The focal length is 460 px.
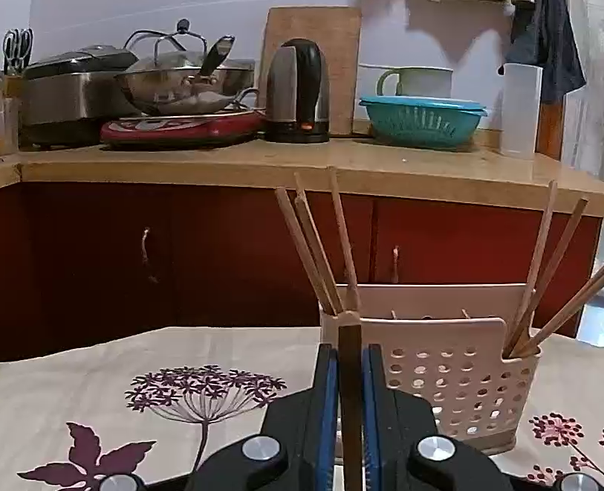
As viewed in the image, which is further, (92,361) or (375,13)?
(375,13)

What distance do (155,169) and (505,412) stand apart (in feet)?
2.088

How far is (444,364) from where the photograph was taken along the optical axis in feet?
1.076

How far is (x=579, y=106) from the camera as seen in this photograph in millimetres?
1219

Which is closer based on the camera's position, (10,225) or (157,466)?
(157,466)

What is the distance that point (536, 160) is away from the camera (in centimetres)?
90.6

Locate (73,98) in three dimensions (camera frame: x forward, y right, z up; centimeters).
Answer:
(94.4, -54.3, 34.0)

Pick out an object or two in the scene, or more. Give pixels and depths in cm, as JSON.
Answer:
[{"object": "kettle", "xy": [299, 101], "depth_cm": 94.3}, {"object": "floral tablecloth", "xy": [68, 451], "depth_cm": 35.7}, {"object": "beige perforated utensil holder", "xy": [455, 384], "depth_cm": 33.2}, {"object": "teal colander", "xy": [421, 120], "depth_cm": 91.6}]

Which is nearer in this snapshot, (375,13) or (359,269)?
(359,269)

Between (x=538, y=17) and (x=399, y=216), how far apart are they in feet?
2.308

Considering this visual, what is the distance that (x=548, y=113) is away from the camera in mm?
1049

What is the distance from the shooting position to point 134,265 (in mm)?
823

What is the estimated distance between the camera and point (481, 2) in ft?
3.382

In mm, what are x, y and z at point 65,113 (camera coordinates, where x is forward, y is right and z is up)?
(946, -564, 306)

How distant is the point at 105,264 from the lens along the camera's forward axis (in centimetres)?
83.8

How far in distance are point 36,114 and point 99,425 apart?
0.854 metres

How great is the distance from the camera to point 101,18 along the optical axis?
1.269 m

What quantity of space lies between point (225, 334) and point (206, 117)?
480 mm
